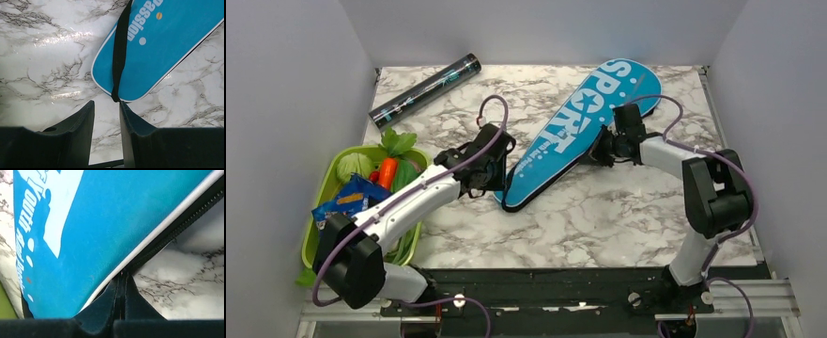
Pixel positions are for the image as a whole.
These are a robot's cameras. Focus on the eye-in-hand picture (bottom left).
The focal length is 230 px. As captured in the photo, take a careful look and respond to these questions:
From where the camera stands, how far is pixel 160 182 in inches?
3.96

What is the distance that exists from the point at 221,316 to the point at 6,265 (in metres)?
0.392

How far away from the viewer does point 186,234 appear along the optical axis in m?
0.143

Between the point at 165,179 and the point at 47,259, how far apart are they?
13.1 cm

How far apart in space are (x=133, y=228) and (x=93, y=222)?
30 mm

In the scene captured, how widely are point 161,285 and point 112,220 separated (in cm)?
7.9

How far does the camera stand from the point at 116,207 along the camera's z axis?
0.122 metres

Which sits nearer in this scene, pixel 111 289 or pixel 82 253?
pixel 111 289

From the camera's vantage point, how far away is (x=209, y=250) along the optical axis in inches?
5.34

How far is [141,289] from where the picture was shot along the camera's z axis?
199 mm

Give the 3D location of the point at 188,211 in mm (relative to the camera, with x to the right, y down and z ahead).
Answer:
(35, -19, 102)

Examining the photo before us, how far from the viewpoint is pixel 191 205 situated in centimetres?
9.8

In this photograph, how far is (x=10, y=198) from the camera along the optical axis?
299 millimetres

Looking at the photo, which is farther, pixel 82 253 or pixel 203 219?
pixel 82 253

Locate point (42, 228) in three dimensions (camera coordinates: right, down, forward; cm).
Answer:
(-5.5, -2.1, 18.6)

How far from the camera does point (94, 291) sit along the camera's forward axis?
158mm

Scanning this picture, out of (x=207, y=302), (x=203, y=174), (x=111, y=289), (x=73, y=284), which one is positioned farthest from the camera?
(x=73, y=284)
